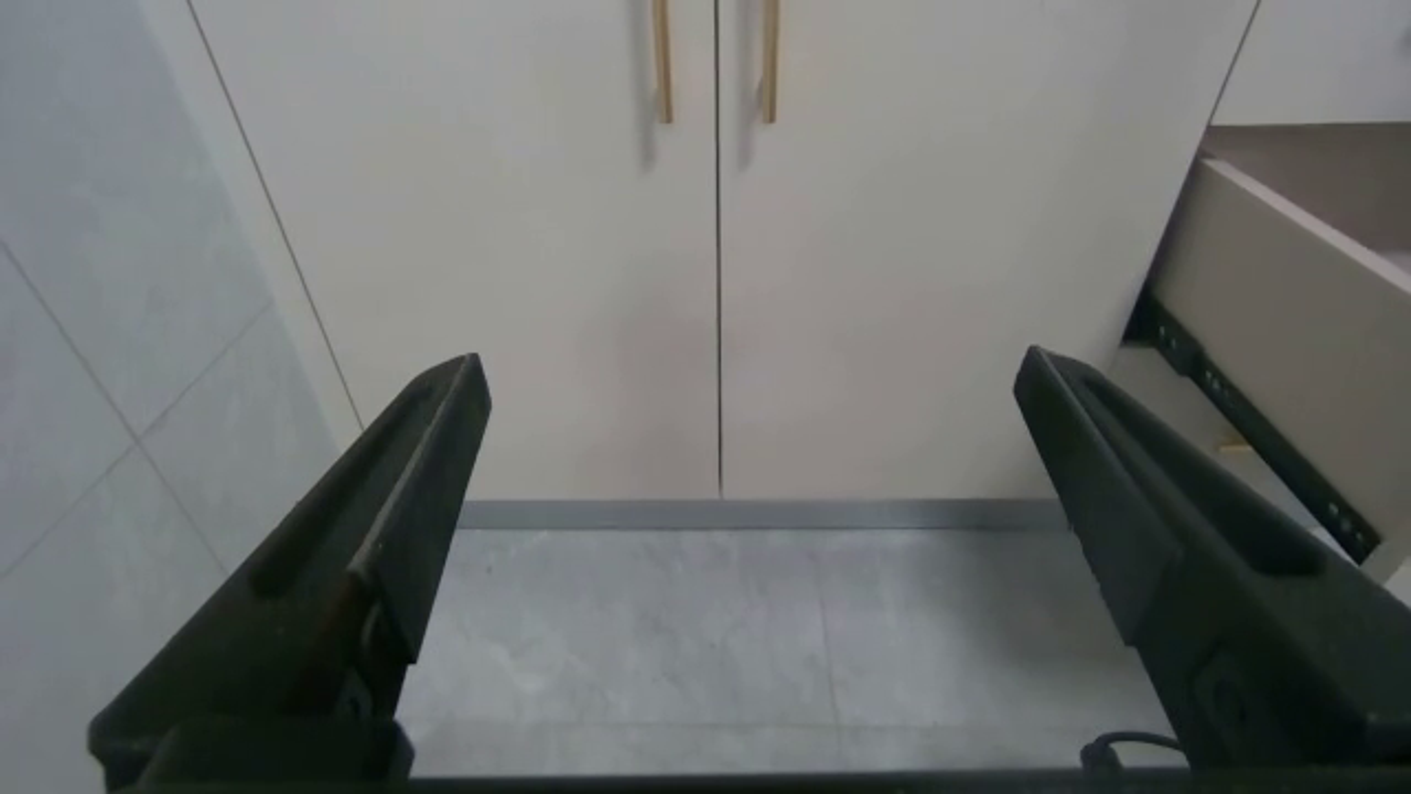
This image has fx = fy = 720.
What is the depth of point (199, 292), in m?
0.611
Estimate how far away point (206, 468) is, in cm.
62.1
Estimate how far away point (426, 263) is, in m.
0.687
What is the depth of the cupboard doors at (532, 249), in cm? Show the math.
Physical span ≈ 40.1 cm
Edges: (292, 249), (715, 249)
Span in pixels = 715 - 292 = 423 px
Depth = focal length * physical span / span in pixels = 720 * 40.1 / 423 = 68.3 cm
